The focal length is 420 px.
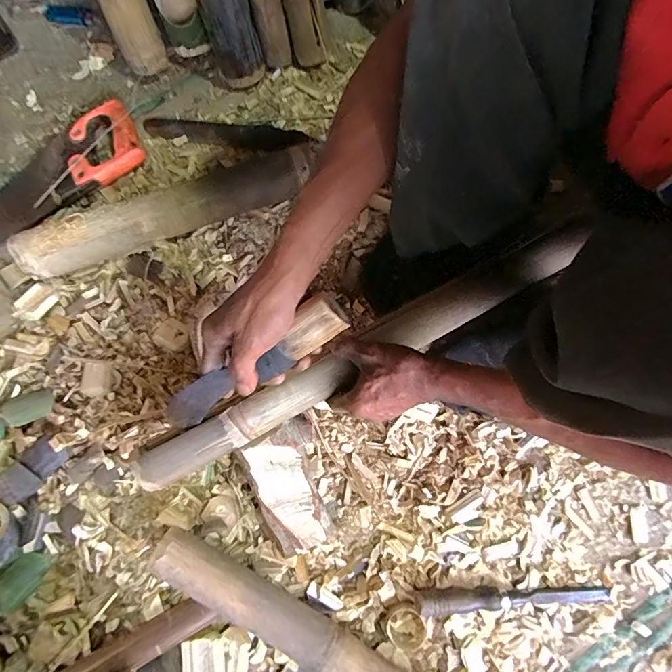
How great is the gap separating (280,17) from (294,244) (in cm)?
43.2

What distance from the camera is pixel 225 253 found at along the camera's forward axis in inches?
23.57

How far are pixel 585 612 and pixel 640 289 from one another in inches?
18.40

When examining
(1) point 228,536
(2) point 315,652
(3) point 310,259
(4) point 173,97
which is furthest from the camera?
(4) point 173,97

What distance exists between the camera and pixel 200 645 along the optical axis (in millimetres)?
483

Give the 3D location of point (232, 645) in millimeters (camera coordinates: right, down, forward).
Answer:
(-122, 362, 487)

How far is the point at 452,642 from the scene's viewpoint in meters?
0.492

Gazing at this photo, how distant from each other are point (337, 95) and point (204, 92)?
209mm

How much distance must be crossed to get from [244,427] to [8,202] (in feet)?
1.687

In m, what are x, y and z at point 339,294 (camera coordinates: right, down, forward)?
(0.004, -0.058, 0.579)

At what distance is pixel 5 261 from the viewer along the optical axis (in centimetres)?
59.7

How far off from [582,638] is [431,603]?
19.4 centimetres

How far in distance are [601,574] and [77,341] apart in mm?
735

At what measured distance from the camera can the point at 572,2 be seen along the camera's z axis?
0.193m

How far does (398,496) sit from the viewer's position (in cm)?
53.3

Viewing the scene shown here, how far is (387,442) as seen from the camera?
543mm

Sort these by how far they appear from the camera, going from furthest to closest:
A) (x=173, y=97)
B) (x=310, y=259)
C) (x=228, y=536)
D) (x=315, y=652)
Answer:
(x=173, y=97), (x=228, y=536), (x=315, y=652), (x=310, y=259)

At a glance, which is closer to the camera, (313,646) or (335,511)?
(313,646)

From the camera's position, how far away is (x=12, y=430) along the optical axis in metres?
0.540

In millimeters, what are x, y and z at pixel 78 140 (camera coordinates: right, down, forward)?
(-379, -287, 612)

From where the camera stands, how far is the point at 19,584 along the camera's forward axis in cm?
49.4

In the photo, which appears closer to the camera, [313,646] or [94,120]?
[313,646]

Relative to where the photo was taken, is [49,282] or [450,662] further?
[49,282]
